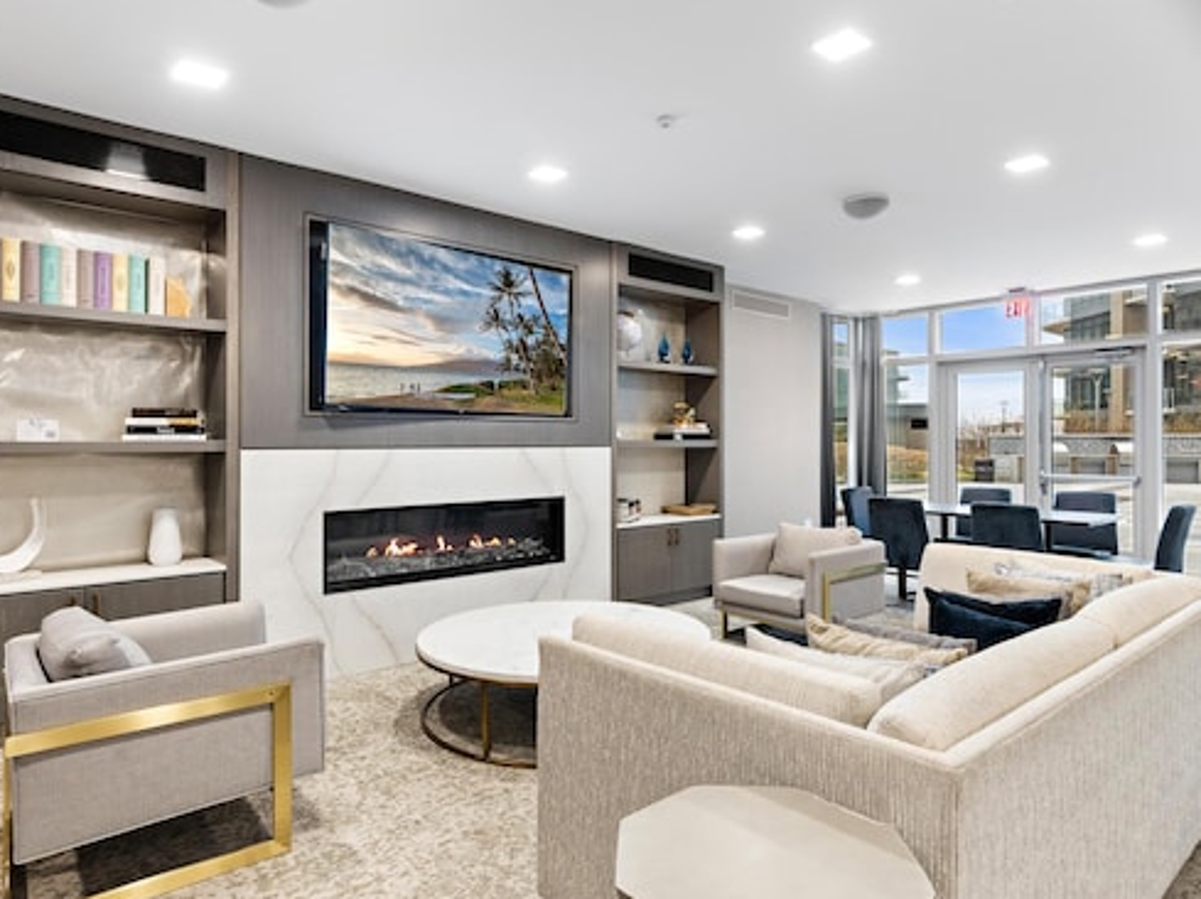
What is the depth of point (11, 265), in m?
3.289
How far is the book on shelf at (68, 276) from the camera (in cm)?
344.5
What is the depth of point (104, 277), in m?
3.533
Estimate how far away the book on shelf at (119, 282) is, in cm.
357.4
